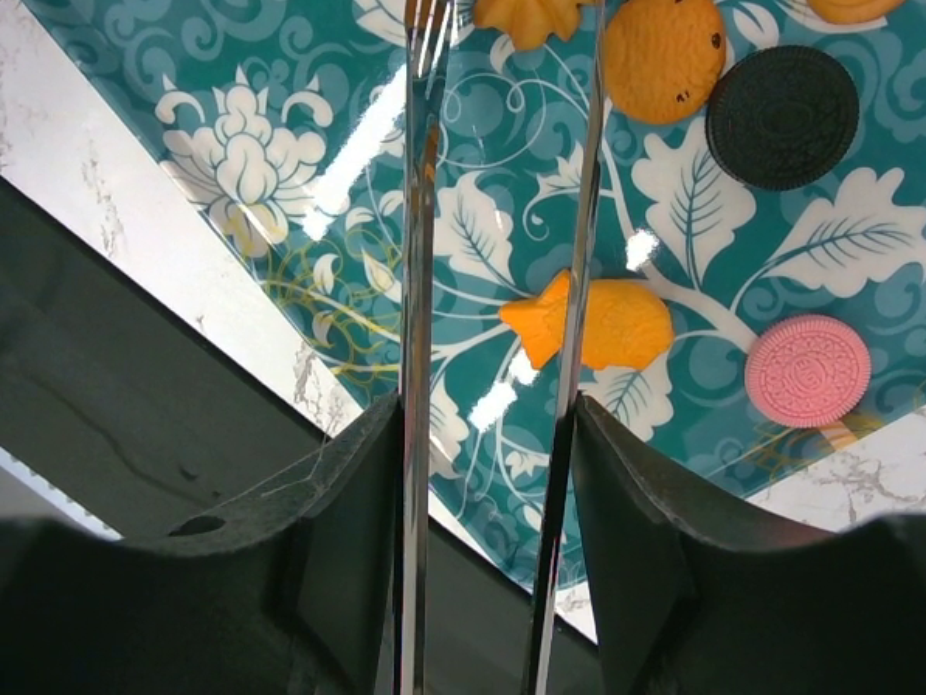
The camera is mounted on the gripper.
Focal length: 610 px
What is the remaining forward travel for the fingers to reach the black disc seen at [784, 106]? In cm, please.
Approximately 9.8cm
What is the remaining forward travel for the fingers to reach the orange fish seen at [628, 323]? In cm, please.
Approximately 5.9cm
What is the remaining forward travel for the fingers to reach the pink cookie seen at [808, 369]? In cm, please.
Approximately 5.1cm
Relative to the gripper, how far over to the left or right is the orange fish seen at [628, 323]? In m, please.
0.050m right
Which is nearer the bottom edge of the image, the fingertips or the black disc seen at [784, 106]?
The fingertips
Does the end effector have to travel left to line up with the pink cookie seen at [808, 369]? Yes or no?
No
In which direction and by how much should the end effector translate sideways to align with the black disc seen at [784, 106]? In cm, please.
9.6cm right
